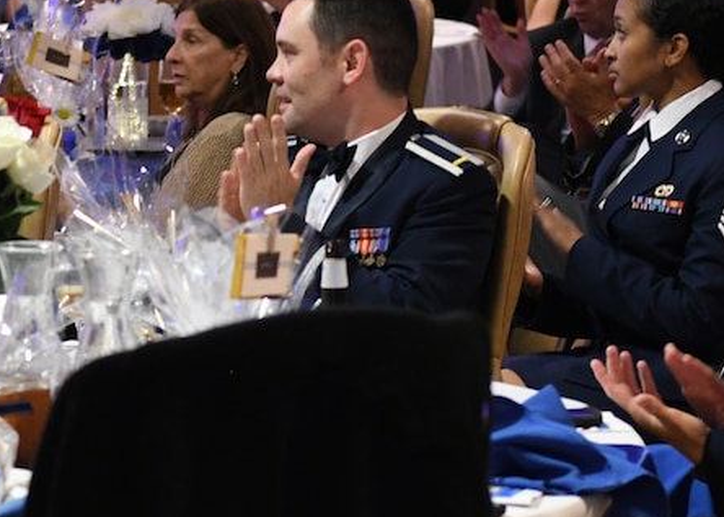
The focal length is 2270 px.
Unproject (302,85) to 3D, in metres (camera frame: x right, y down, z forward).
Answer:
(-0.10, -0.29, 3.80)

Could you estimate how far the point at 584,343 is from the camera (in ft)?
14.9

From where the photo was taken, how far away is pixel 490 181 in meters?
3.72

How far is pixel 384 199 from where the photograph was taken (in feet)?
12.1

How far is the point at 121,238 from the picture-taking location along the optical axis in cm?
291

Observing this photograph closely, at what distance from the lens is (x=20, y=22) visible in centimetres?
561

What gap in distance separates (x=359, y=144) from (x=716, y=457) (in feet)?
2.99

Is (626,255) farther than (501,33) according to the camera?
No

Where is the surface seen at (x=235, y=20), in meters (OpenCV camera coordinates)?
(-0.26, -0.50, 4.71)

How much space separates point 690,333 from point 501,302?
40 cm

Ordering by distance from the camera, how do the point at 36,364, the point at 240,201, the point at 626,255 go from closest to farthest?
the point at 36,364 < the point at 240,201 < the point at 626,255

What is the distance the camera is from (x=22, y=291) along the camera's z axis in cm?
275

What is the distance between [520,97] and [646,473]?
352cm

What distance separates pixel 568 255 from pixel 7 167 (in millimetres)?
1570

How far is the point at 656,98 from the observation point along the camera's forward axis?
4.42 m

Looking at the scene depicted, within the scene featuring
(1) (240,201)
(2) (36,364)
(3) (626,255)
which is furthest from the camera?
(3) (626,255)

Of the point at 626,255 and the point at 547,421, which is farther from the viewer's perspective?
the point at 626,255

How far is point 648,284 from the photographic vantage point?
4.12m

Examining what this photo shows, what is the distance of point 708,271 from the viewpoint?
4.05 m

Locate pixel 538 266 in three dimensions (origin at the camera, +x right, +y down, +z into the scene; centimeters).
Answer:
(34, 1, 442)

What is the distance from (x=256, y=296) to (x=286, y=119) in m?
1.11

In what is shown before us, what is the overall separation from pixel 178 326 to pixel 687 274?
4.92 feet
